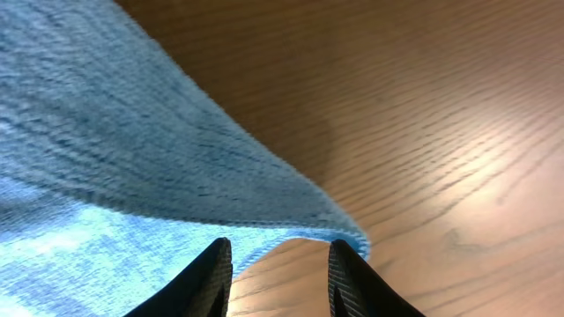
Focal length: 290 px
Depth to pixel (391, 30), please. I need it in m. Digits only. 0.158
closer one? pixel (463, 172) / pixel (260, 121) pixel (260, 121)
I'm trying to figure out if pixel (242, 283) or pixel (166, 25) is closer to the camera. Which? pixel (166, 25)
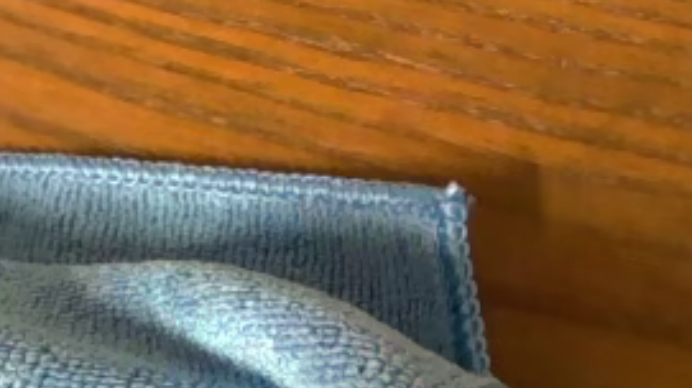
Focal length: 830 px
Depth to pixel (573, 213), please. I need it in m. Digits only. 0.142
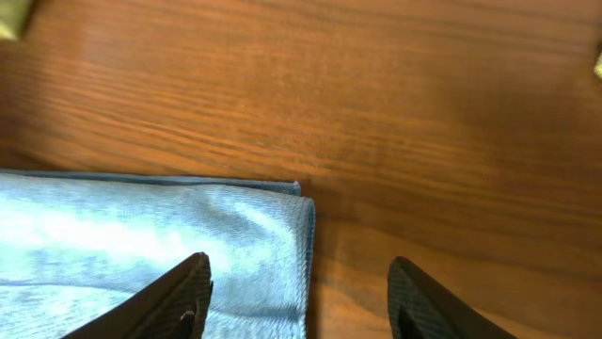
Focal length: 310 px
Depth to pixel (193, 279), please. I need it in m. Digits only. 0.081
